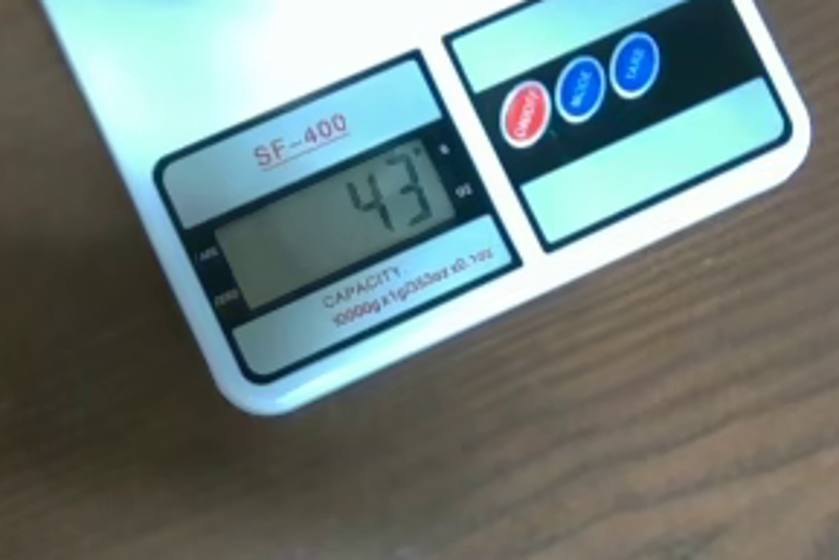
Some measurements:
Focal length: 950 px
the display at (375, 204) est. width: 20 mm
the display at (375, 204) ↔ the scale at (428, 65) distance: 35 mm
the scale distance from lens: 216 mm
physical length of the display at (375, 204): 51 mm
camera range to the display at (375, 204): 212 mm
